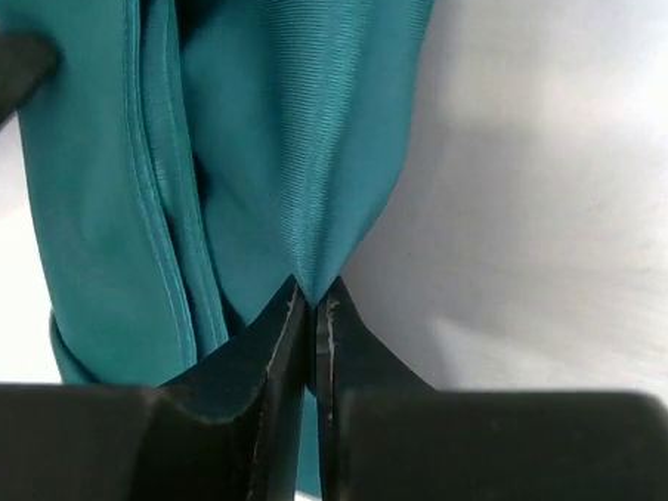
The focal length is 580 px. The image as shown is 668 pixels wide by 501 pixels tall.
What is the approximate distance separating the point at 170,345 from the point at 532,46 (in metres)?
0.134

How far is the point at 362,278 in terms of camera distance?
172 millimetres

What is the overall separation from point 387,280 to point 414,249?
14mm

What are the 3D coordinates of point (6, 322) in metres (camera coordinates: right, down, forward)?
(-0.150, 0.033, 0.267)

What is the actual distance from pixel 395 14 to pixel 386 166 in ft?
0.114

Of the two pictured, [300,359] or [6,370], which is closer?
[300,359]

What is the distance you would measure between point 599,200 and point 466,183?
0.032 meters

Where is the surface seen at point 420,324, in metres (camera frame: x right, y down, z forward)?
(0.025, 0.021, 0.170)

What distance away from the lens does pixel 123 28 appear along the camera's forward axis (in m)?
0.164

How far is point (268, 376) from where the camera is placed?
8.4cm

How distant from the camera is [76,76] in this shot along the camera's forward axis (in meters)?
0.184

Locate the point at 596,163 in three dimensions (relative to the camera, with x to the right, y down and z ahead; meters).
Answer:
(0.061, -0.020, 0.133)

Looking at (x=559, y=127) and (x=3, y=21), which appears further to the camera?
(x=3, y=21)

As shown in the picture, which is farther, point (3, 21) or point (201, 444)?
point (3, 21)

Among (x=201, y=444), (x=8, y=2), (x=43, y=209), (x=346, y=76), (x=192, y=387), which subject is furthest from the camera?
(x=43, y=209)

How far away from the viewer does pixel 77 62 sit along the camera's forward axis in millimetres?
182

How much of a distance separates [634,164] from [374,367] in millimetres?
84

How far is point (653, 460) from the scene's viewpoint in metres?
0.031

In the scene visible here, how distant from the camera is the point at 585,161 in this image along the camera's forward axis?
134 millimetres

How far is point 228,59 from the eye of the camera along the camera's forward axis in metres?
0.152

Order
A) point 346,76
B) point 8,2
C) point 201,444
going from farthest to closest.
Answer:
point 8,2 > point 346,76 > point 201,444

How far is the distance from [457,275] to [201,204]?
0.076m

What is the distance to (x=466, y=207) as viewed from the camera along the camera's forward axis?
0.494 feet
